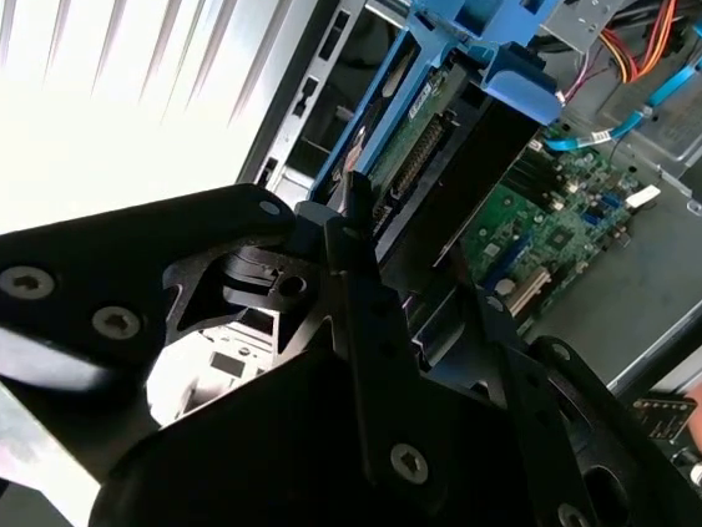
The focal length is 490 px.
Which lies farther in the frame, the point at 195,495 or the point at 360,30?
the point at 360,30

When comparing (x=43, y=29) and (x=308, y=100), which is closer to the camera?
(x=308, y=100)

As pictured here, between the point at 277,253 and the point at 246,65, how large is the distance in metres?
0.374

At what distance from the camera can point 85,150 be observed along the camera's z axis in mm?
475

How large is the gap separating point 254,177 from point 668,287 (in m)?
0.353

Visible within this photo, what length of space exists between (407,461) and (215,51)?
431 millimetres

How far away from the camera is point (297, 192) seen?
31.9 cm

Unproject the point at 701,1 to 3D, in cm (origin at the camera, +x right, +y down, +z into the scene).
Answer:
(24.4, -18.2, 33.0)

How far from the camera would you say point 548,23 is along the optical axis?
0.850 feet

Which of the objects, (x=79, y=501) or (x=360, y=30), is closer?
(x=79, y=501)

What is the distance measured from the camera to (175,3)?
0.404 meters

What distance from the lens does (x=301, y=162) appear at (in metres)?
0.312

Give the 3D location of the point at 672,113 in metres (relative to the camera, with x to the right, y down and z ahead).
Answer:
(0.235, -0.109, 0.349)

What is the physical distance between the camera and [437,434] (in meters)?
0.074

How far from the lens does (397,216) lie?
0.454 feet

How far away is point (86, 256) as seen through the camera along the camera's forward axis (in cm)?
7.8

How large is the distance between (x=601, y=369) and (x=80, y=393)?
1.525 ft

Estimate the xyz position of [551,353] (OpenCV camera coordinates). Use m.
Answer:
(0.048, 0.022, 0.117)

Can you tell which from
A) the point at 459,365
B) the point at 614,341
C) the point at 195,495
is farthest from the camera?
the point at 614,341

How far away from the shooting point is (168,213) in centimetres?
9.4

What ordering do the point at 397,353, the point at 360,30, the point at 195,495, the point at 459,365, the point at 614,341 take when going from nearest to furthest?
the point at 195,495 < the point at 397,353 < the point at 459,365 < the point at 360,30 < the point at 614,341

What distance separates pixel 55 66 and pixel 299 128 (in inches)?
11.31

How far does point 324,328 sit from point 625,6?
387mm
